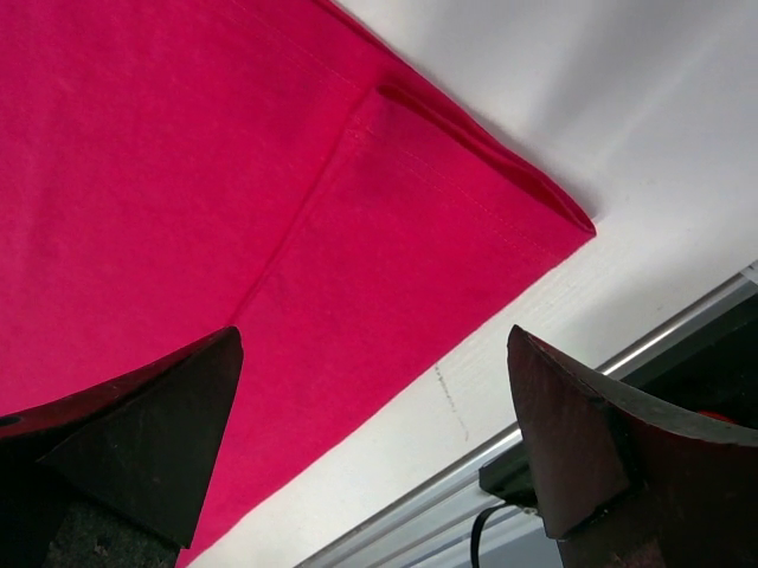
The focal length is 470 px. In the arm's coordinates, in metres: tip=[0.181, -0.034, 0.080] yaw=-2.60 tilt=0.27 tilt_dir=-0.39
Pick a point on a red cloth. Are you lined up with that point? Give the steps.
Red cloth: at (217, 162)
Where the gripper would land: (405, 226)
Gap right in the image ≈ -0.081 m
Gap up in the image ≈ 0.026 m
Image right, in the arm's axes = (cos(yaw), sin(yaw)) = (cos(-2.60), sin(-2.60)) = (-0.857, -0.516)
Image up, in the arm's axes = (-sin(yaw), cos(yaw)) = (0.516, -0.857)
Move = gap right × image right + gap up × image up = -0.081 × (-0.857, -0.516) + 0.026 × (0.516, -0.857) = (0.083, 0.020) m
Target = tip + move = (0.181, -0.034) + (0.083, 0.020) = (0.264, -0.014) m
Distance to move = √(0.083² + 0.020²) = 0.085 m
Lined up (within 0.02 m)? 0.085 ≥ 0.02, so no
